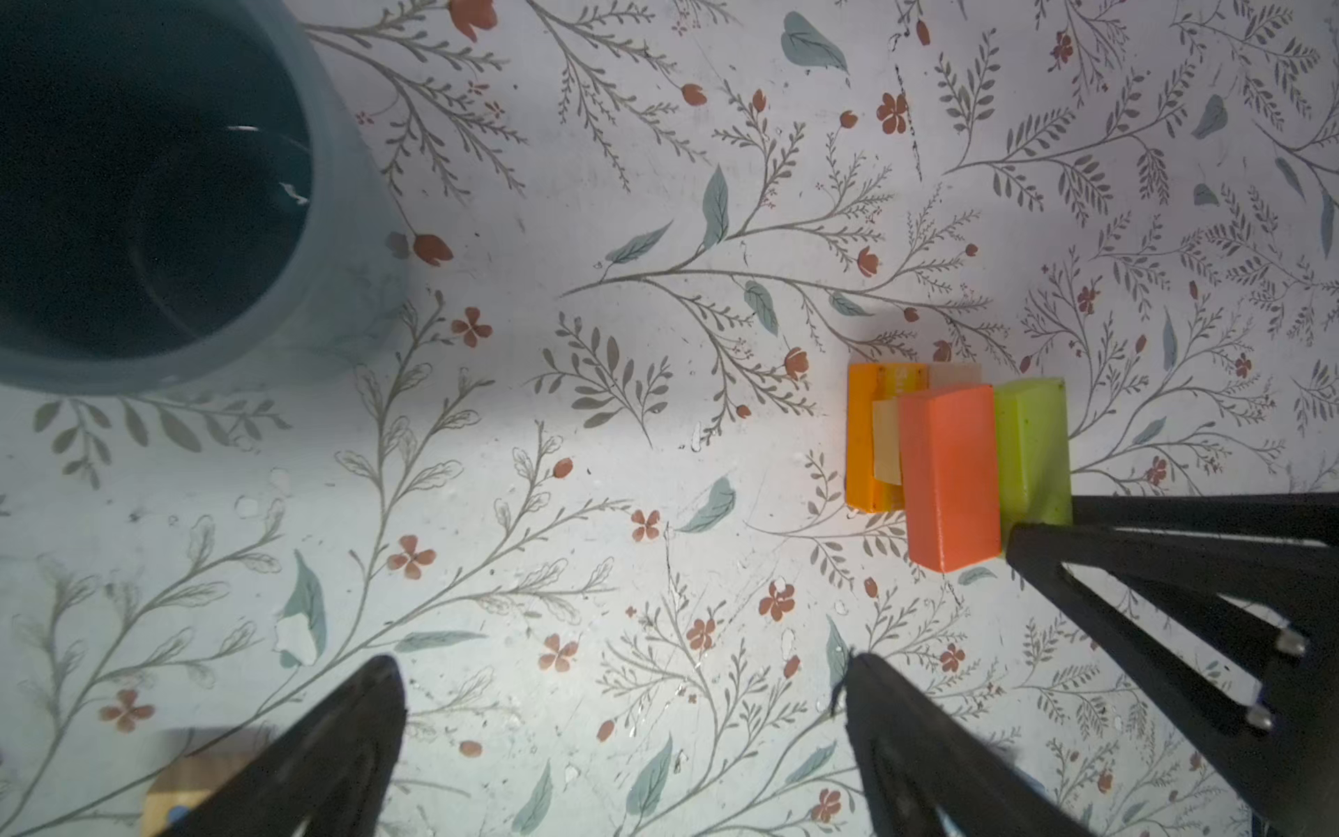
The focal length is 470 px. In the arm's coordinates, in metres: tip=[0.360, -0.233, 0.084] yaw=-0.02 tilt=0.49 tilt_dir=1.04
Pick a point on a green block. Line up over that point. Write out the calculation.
Green block: at (1029, 413)
Going straight down, the gripper lands at: (568, 551)
Error right in the picture ≈ 0.160 m
Error up in the picture ≈ 0.048 m
Picture right, in the arm's axes = (cos(yaw), sin(yaw)) = (cos(-0.02), sin(-0.02)) = (1.000, -0.020)
Picture up, in the arm's axes = (-sin(yaw), cos(yaw)) = (0.020, 1.000)
Move = error right · picture right + error up · picture up = 0.160 · (1.000, -0.020) + 0.048 · (0.020, 1.000) = (0.161, 0.045) m
Target = tip + move = (0.360, -0.233) + (0.161, 0.045) = (0.521, -0.188) m
Length of the move = √(0.161² + 0.045²) = 0.167 m
Lined up before the move (within 0.02 m)? 0.167 ≥ 0.02, so no
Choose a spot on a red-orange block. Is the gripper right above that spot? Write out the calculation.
Red-orange block: at (950, 466)
Going straight down, the gripper lands at: (568, 551)
Error right in the picture ≈ 0.128 m
Error up in the picture ≈ 0.031 m
Picture right, in the arm's axes = (cos(yaw), sin(yaw)) = (cos(-0.02), sin(-0.02)) = (1.000, -0.020)
Picture up, in the arm's axes = (-sin(yaw), cos(yaw)) = (0.020, 1.000)
Move = error right · picture right + error up · picture up = 0.128 · (1.000, -0.020) + 0.031 · (0.020, 1.000) = (0.129, 0.028) m
Target = tip + move = (0.360, -0.233) + (0.129, 0.028) = (0.489, -0.205) m
Length of the move = √(0.129² + 0.028²) = 0.132 m
Lined up (within 0.02 m)? 0.132 ≥ 0.02, so no
